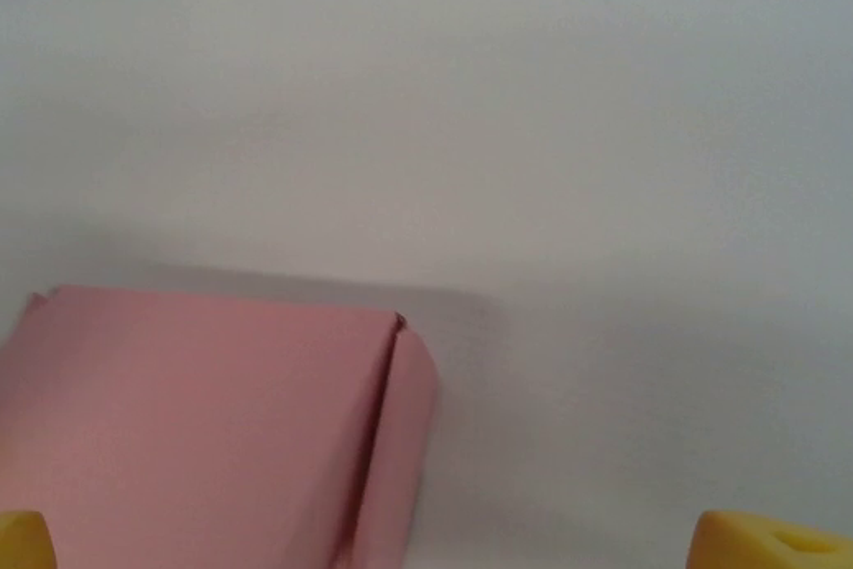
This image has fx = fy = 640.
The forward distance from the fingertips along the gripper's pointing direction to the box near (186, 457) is 6.9cm.
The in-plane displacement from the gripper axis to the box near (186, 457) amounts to 5.2cm to the left and 4.4cm down.
